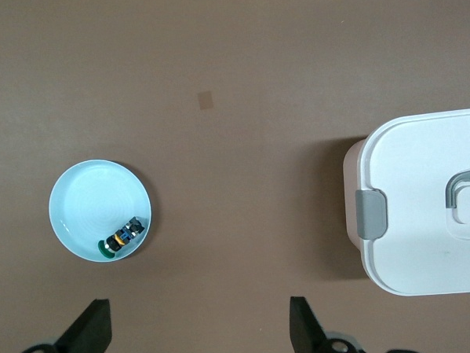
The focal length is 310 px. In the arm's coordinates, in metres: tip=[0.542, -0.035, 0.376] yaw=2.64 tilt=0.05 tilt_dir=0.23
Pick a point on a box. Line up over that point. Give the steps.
Box: pixel (415, 209)
Where the gripper would land: (224, 196)
Error right in the picture ≈ 0.250 m
Error up in the picture ≈ 0.002 m
Picture right, in the arm's axes = (cos(yaw), sin(yaw)) = (cos(2.64), sin(2.64)) = (-0.877, 0.481)
Picture up, in the arm's axes = (-sin(yaw), cos(yaw)) = (-0.481, -0.877)
Move = error right × picture right + error up × picture up = 0.250 × (-0.877, 0.481) + 0.002 × (-0.481, -0.877) = (-0.220, 0.118) m
New position = tip + move = (0.542, -0.035) + (-0.220, 0.118) = (0.322, 0.083) m
Length of the move = √((-0.220)² + 0.118²) = 0.250 m
Already lined up (within 0.02 m)? 0.250 ≥ 0.02, so no
